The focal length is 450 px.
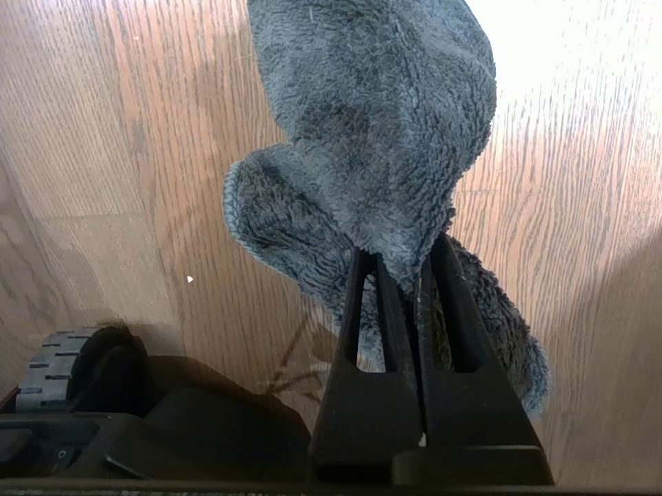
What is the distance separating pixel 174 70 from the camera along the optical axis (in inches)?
17.18

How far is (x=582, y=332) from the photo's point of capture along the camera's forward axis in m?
0.514

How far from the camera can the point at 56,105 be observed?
46.4cm

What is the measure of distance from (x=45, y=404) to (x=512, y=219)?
509 millimetres

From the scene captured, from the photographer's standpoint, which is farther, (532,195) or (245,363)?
(245,363)

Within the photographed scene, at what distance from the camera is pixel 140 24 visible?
1.382 ft

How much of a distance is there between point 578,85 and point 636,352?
0.341 metres

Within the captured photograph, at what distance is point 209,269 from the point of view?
0.526 metres

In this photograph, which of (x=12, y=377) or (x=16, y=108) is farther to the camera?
(x=12, y=377)

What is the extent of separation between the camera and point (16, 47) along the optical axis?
44.4cm

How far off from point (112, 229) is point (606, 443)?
0.699 meters

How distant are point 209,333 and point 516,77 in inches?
17.79

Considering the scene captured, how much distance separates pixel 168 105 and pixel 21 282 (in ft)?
0.977

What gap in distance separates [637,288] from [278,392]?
463mm

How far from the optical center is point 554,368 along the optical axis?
0.541 meters

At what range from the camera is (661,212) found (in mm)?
447

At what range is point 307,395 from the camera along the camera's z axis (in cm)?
58.6

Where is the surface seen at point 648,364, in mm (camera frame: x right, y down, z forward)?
(402, 147, 520)

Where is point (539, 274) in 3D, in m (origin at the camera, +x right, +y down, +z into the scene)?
(0.241, 0.032, 0.489)

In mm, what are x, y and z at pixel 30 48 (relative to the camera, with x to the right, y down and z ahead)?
(-286, -191, 443)
